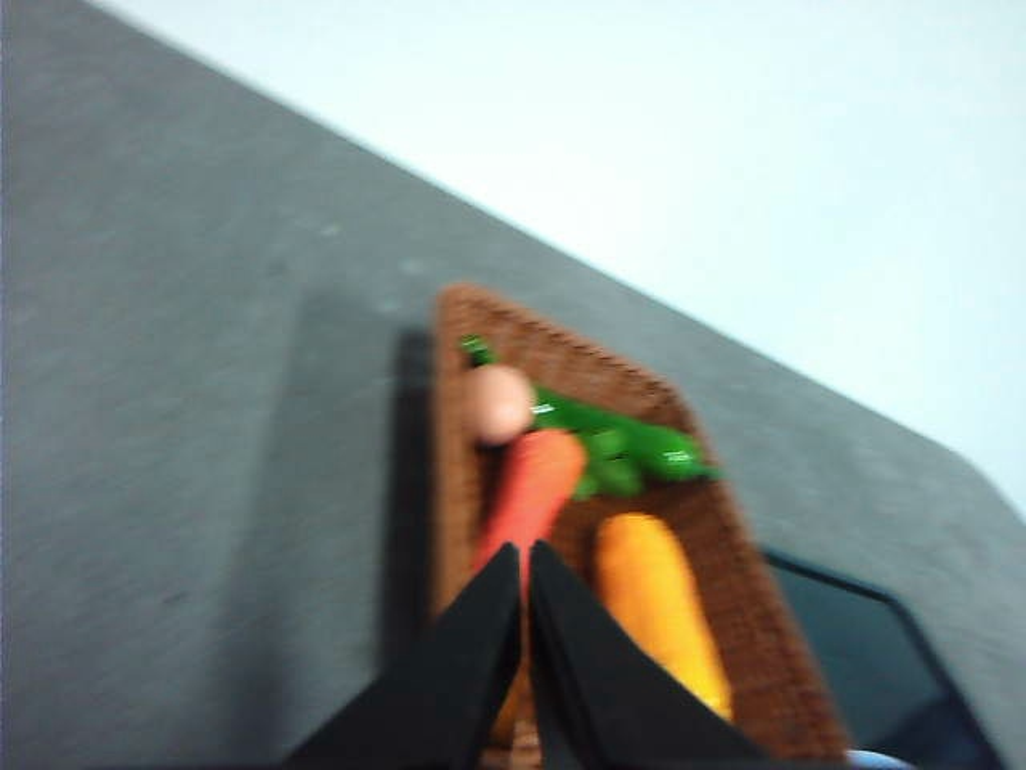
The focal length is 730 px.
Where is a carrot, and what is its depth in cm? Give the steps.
Location: (529, 483)
Edge pixels: (497, 498), (553, 522)
Apparent span = √((553 - 497)² + (522 - 498)²) = 61 px
True span ≈ 3.0 cm
Depth = focal length · true span / apparent span = 730 · 3.0 / 61 = 35.9 cm
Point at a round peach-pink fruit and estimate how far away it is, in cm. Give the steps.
Location: (500, 403)
Edge pixels: (498, 364), (498, 445)
Apparent span = 445 - 364 = 81 px
True span ≈ 4.6 cm
Depth = focal length · true span / apparent span = 730 · 4.6 / 81 = 41.5 cm
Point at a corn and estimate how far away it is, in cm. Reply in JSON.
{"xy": [661, 610], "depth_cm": 33.0}
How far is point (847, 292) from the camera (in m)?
0.907
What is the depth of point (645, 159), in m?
0.754
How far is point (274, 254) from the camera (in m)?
0.475
